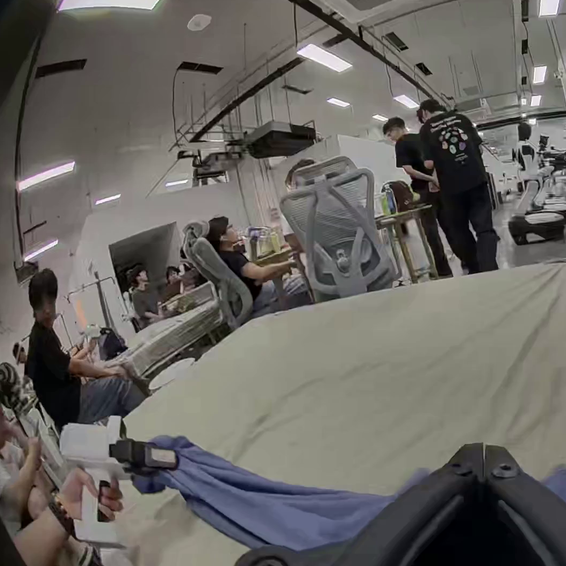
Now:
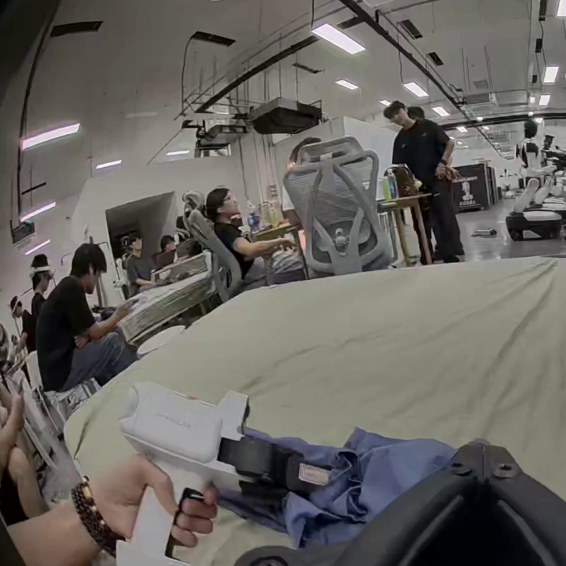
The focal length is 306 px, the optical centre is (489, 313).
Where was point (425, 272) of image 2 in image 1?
[429, 288]
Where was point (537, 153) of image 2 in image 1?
[534, 155]
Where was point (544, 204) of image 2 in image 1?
[545, 205]
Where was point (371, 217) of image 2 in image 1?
[371, 236]
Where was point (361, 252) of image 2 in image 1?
[364, 272]
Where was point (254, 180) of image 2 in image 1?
[254, 205]
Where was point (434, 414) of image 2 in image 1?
[444, 444]
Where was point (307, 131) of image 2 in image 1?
[302, 153]
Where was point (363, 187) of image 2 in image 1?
[360, 205]
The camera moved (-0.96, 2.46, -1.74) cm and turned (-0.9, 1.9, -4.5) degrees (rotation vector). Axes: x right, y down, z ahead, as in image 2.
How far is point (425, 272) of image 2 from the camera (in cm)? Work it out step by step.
In image 1: (429, 288)
Lens distortion: small
Corrected for the turn = (429, 288) rotated by (0.9, -1.9, 4.5) degrees = (421, 278)
Parallax in y = 278 - 272 = 6 px, too small to triangulate
Depth by eye ~ 104.4 cm
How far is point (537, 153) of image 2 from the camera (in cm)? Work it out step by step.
In image 1: (534, 155)
Lens distortion: too large to triangulate
Depth by eye ~ 335.5 cm
